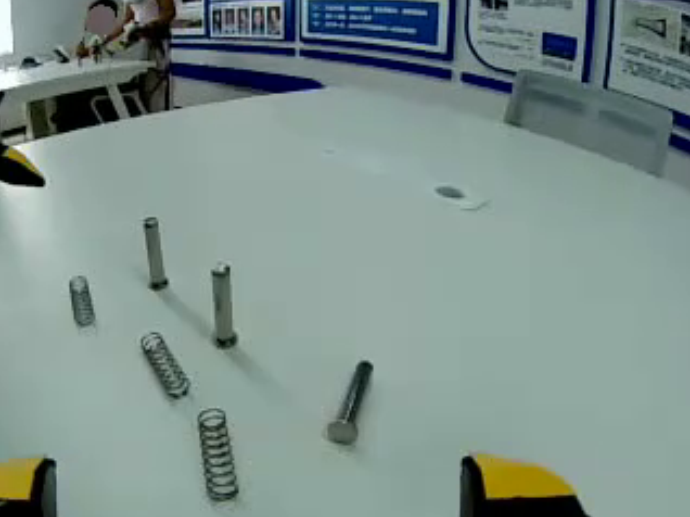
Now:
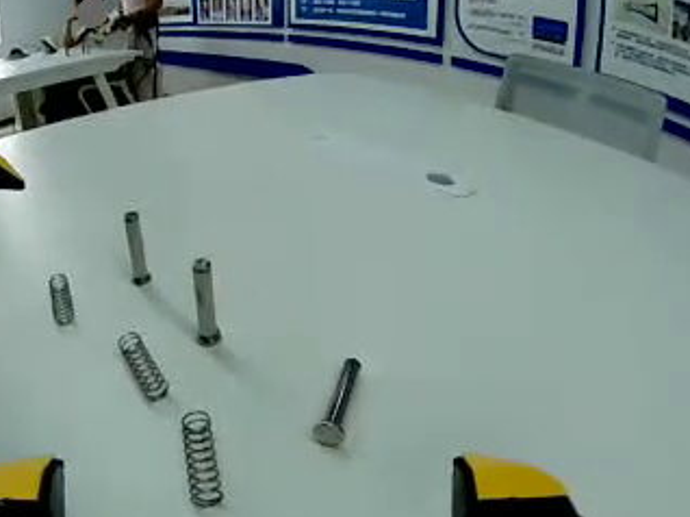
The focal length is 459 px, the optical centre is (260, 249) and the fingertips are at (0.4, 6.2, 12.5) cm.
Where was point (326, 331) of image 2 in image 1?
[337, 334]
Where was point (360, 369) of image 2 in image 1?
[372, 372]
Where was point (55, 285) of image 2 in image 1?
[75, 287]
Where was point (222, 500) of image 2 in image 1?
[237, 494]
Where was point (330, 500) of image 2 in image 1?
[341, 498]
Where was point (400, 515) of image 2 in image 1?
[409, 513]
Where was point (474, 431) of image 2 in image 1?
[480, 431]
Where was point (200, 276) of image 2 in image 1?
[219, 280]
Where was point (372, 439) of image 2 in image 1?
[382, 439]
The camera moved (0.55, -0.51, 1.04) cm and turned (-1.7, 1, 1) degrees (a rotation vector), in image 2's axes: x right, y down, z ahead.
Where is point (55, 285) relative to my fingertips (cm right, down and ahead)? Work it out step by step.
In image 1: (75, 287)
Lens distortion: too large to triangulate
Estimated depth: about 31.8 cm
Right of the camera: about -15.3 cm
Down from the camera: about 2.7 cm
From the fingertips = (right, down, depth) - fingertips = (-15.3, 2.7, 31.8) - (0.4, 6.2, 12.5) = (-15.7, -3.5, 19.3) cm
If I closed now, would that point be between the fingertips? no
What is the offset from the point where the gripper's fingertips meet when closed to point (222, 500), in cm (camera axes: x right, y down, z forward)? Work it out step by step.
In image 1: (237, 494)
Lens distortion: too large to triangulate
Estimated depth: about 19.4 cm
Right of the camera: about -1.8 cm
Down from the camera: about 11.9 cm
From the fingertips = (right, down, depth) - fingertips = (-1.8, 11.9, 19.4) - (0.4, 6.2, 12.5) = (-2.2, 5.7, 6.9) cm
If I closed now, would that point be between the fingertips? no
